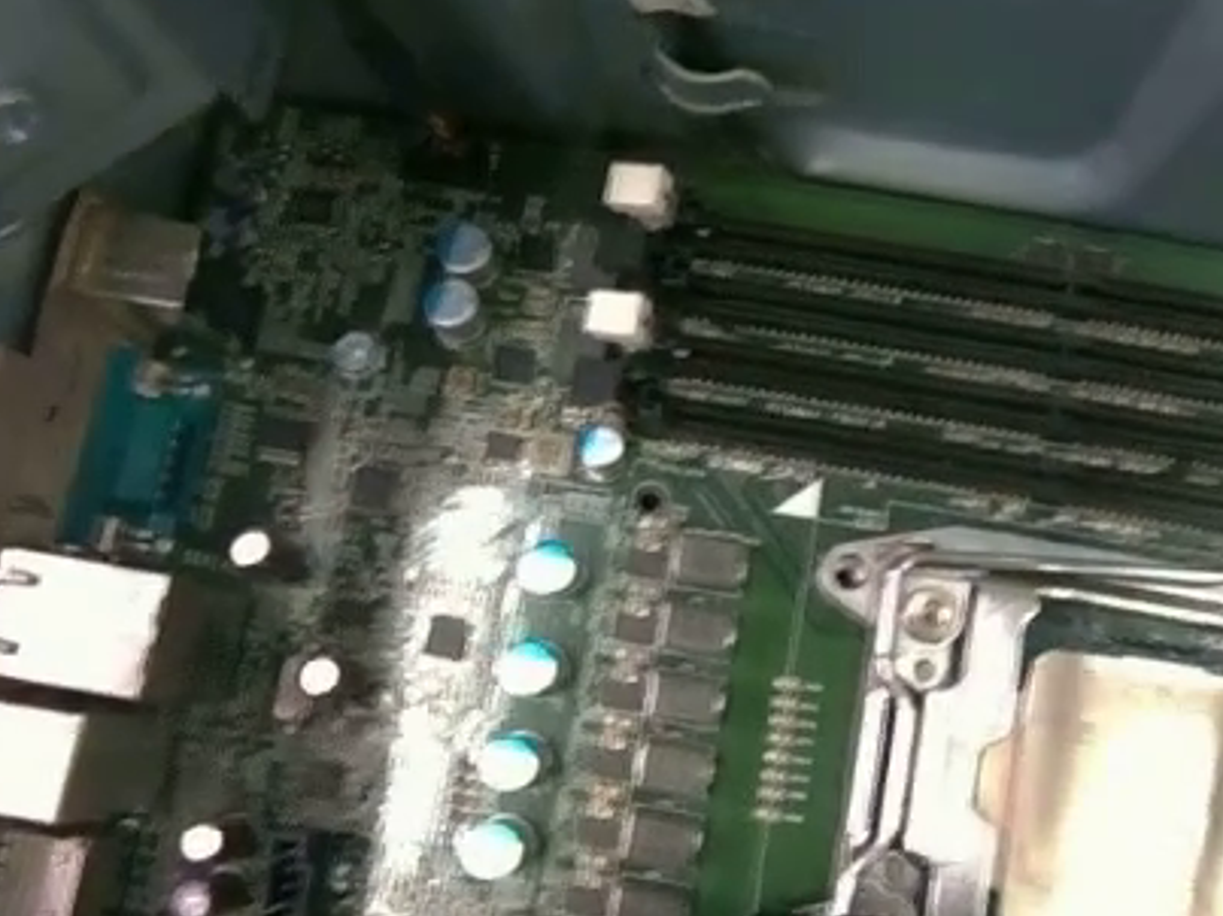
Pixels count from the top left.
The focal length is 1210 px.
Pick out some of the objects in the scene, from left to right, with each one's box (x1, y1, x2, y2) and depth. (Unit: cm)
- silver cylindrical capacitor: [179, 813, 258, 864], 16.8 cm
- silver cylindrical capacitor: [225, 528, 310, 582], 17.3 cm
- silver cylindrical capacitor: [294, 652, 346, 701], 17.1 cm
- silver cylindrical capacitor: [422, 276, 486, 349], 18.4 cm
- silver cylindrical capacitor: [434, 218, 498, 285], 18.6 cm
- silver cylindrical capacitor: [452, 816, 537, 883], 17.1 cm
- silver cylindrical capacitor: [473, 728, 549, 795], 17.3 cm
- silver cylindrical capacitor: [495, 637, 564, 698], 17.5 cm
- silver cylindrical capacitor: [516, 537, 583, 598], 17.8 cm
- silver cylindrical capacitor: [577, 422, 628, 479], 18.1 cm

